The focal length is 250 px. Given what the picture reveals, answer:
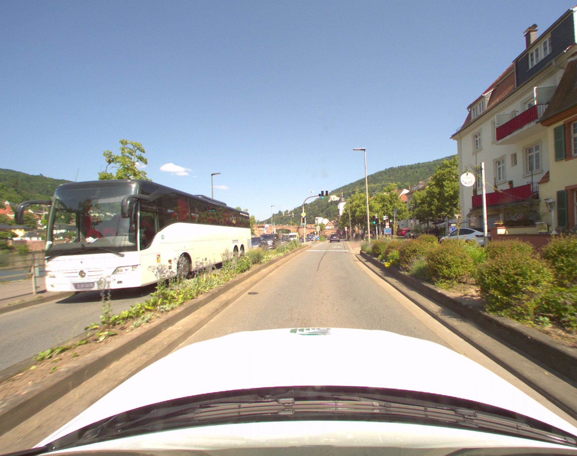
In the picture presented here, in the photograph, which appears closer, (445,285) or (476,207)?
(445,285)

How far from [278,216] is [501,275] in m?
45.8

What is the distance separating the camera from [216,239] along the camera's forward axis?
1254cm

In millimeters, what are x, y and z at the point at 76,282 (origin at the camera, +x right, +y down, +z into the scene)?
(-5465, 1406, 6919)

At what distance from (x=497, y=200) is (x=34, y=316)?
22602mm

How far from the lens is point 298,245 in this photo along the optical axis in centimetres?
2287

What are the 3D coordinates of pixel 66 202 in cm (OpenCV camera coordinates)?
(-631, -71, 769)

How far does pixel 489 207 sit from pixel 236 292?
1857cm

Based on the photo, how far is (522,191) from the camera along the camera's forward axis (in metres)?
13.9

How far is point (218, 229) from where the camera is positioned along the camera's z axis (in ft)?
42.1

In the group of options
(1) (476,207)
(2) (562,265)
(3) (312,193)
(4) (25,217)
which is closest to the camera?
(2) (562,265)

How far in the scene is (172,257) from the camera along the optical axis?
8.64 m

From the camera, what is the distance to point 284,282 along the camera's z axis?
7.95 m

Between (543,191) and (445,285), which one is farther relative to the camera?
(543,191)

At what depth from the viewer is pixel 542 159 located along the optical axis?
14.5 meters

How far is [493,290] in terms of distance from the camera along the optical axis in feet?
11.4

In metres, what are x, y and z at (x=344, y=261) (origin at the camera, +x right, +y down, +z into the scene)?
(2.95, 1.78, 13.00)

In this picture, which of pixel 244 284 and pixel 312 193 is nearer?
pixel 244 284

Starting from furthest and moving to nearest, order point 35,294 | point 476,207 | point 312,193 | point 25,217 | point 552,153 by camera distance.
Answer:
1. point 312,193
2. point 476,207
3. point 552,153
4. point 35,294
5. point 25,217

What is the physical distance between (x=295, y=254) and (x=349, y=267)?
6385 mm

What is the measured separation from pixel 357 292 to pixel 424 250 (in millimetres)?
2065

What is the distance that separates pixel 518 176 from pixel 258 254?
18.6m

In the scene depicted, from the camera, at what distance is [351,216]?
49064 millimetres
